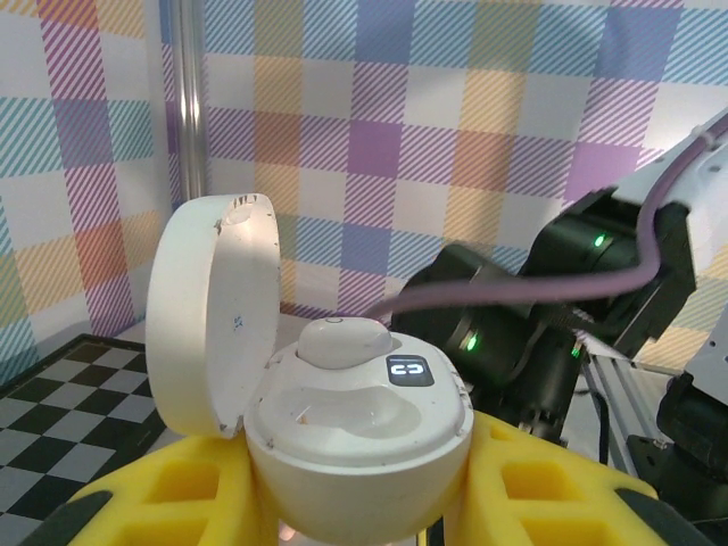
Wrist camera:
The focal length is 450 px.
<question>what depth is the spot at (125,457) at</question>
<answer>Around 41.7 cm.</answer>
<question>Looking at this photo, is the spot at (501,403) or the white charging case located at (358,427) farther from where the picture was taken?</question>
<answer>The spot at (501,403).</answer>
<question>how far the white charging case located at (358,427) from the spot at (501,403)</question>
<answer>Around 22.4 cm.</answer>
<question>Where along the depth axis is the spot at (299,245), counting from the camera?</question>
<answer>Around 84.1 cm.</answer>
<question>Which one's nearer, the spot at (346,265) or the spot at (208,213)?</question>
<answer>The spot at (208,213).</answer>
